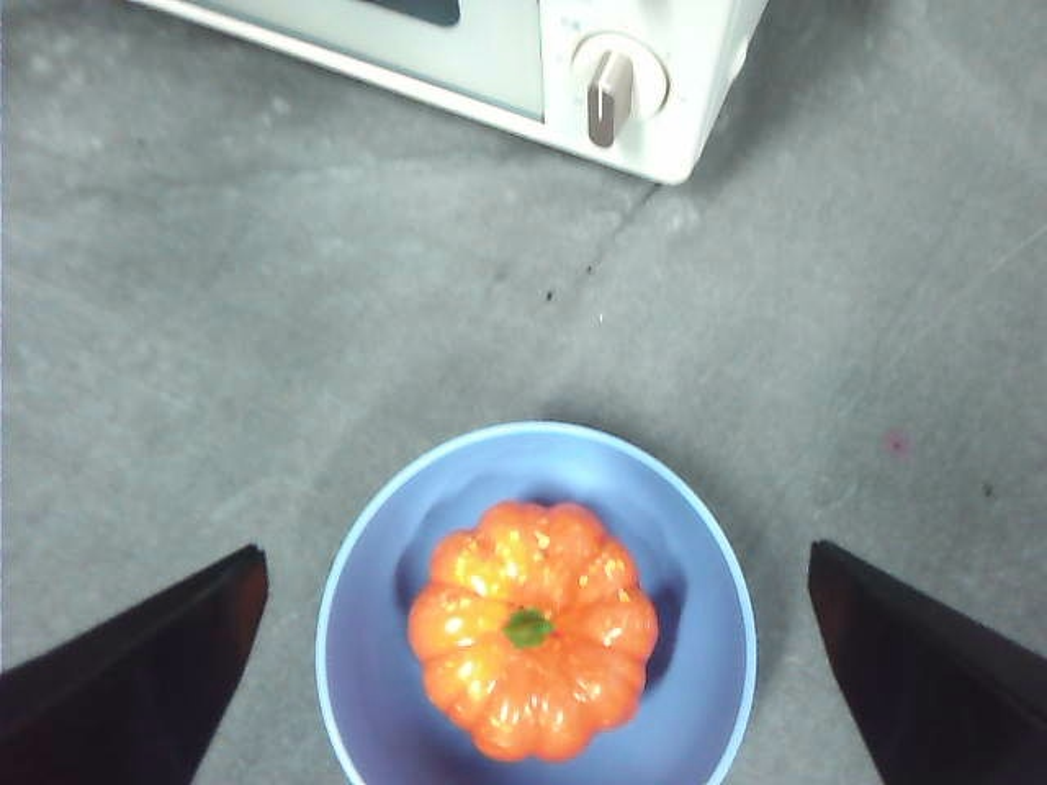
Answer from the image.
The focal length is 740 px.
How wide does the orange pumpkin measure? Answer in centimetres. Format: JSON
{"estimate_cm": 7.6}
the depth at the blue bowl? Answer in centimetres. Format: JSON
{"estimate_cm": 23.9}
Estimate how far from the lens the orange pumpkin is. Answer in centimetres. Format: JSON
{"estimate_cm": 22.4}
